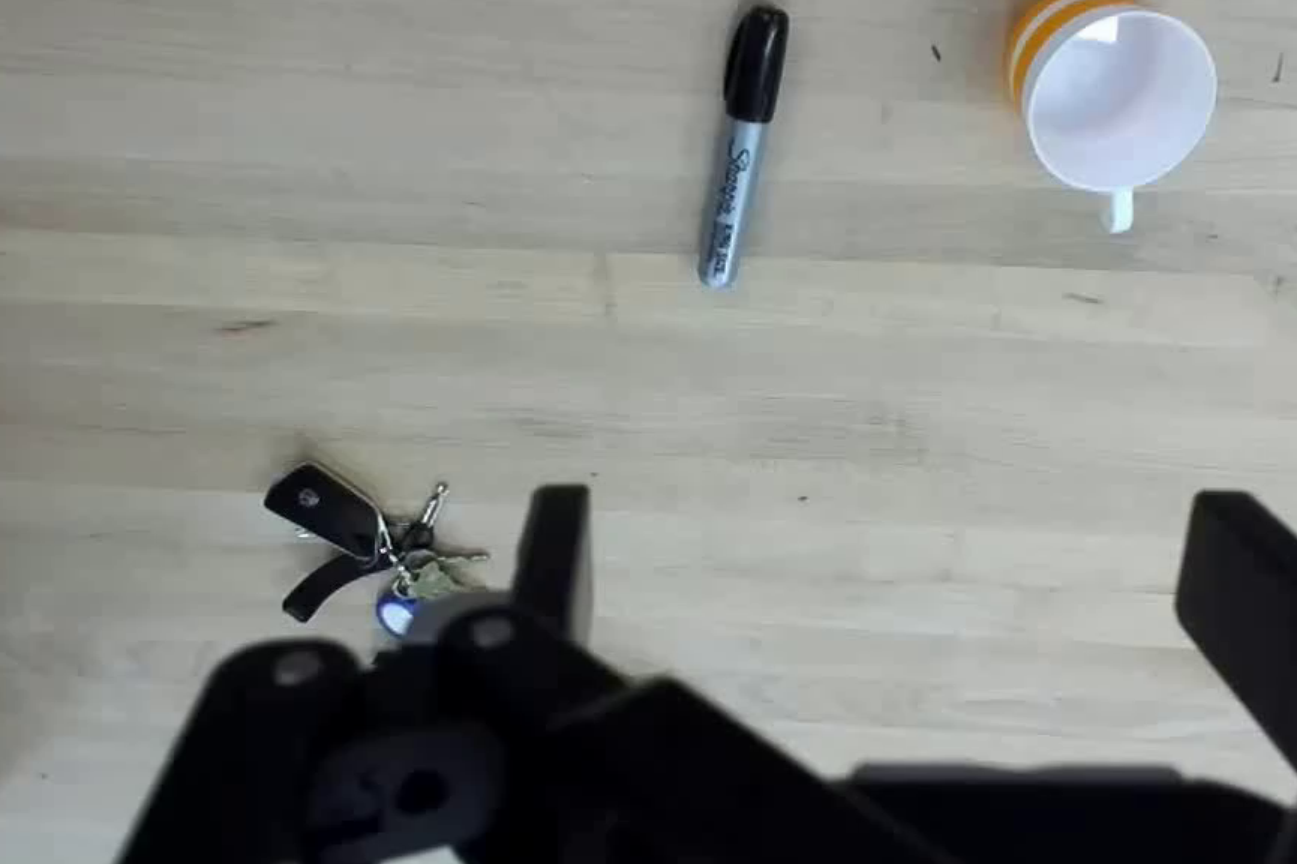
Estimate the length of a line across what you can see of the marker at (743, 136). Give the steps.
Physical size ≈ 14.0 cm
Endpoints: (721, 287), (763, 5)
Size in the image = sqrt((763 - 721)^2 + (287 - 5)^2) = 285 px
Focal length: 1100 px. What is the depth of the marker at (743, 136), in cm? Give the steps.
Distance from the camera = focal length * physical size / size in the image = 1100 * 14.0 / 285 = 54.0 cm
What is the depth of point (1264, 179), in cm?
53.7
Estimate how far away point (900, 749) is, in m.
0.75
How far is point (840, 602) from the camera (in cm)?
69.3
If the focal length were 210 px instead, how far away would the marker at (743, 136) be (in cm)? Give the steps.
Distance from the camera = focal length * physical size / size in the image = 210 * 14.0 / 285 = 10.3 cm
